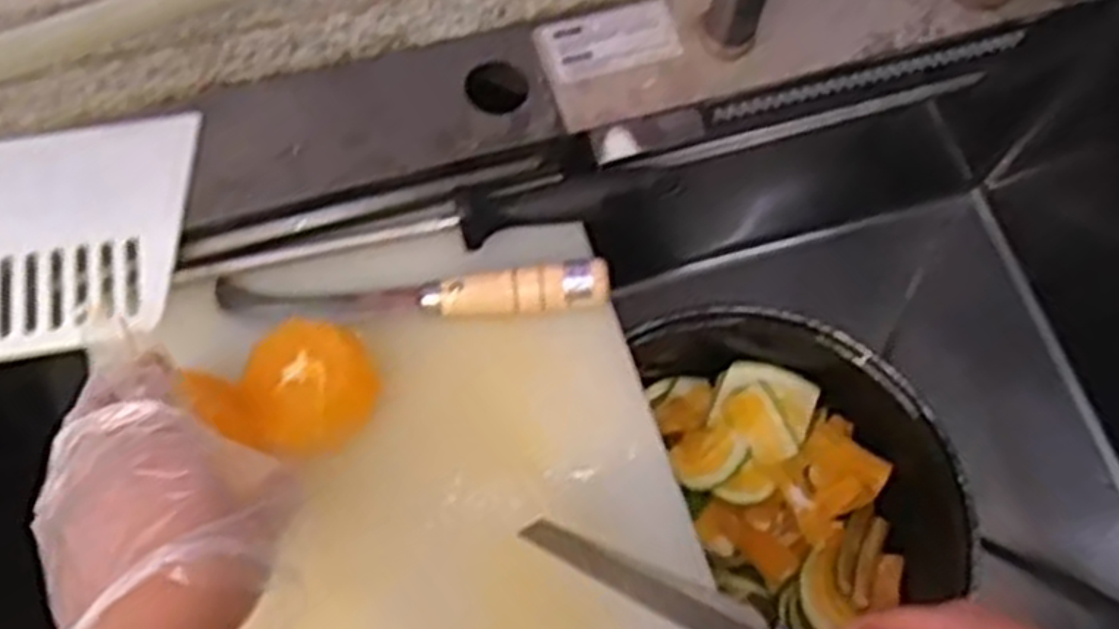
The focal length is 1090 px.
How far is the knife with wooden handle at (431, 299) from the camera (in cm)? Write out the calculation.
Edge pixels: (220, 307), (610, 284)
Physical size ≈ 20.5 cm
Apparent size = √((610 − 220)² + (307 − 284)²) = 391 px
Depth = focal length × physical size ÷ apparent size = 1090 × 20.5 ÷ 391 = 57.1 cm
